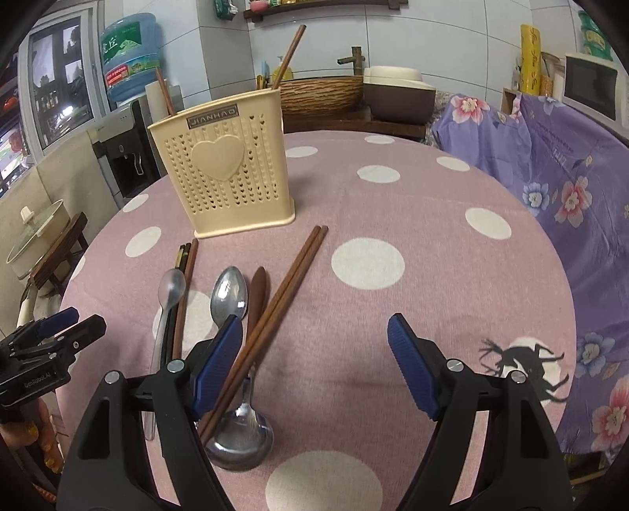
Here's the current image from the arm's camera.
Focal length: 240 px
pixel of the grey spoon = (170, 286)
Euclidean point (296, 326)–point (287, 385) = 4.9 centimeters
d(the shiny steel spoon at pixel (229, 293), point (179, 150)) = 15.5 centimeters
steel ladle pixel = (240, 436)
